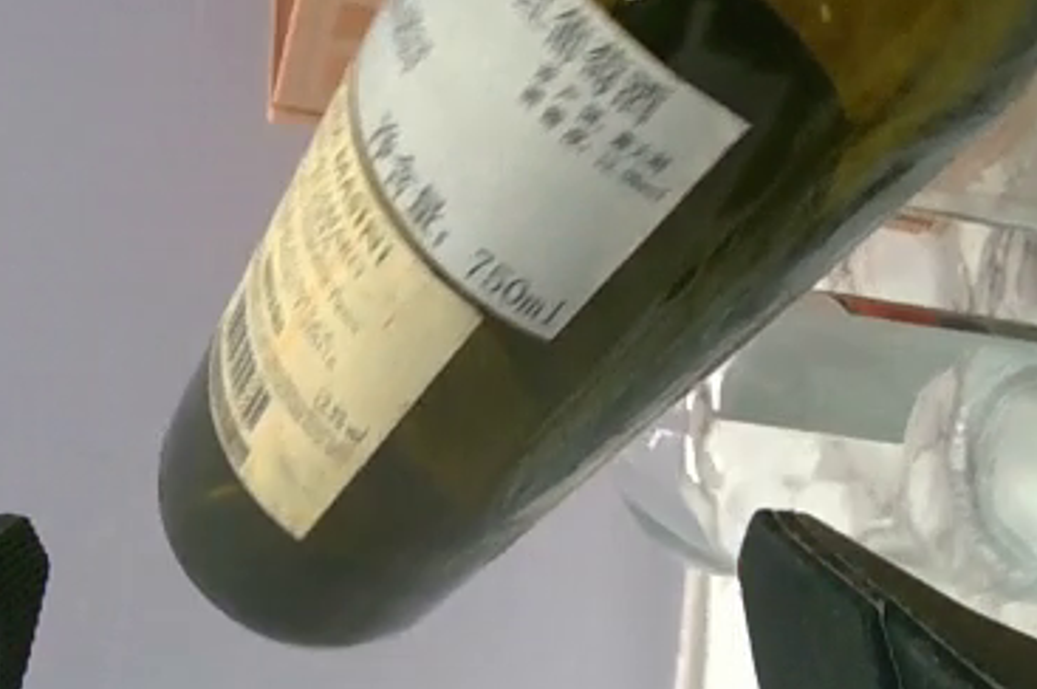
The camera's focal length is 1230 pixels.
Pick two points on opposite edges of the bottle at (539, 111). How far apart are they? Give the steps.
True size ≈ 6.7 cm
Edge pixels: (373, 21), (825, 266)
Size in pixels = √((825 − 373)² + (266 − 21)²) = 514 px
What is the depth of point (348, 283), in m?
0.176
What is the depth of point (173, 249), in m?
0.636
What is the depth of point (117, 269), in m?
0.627
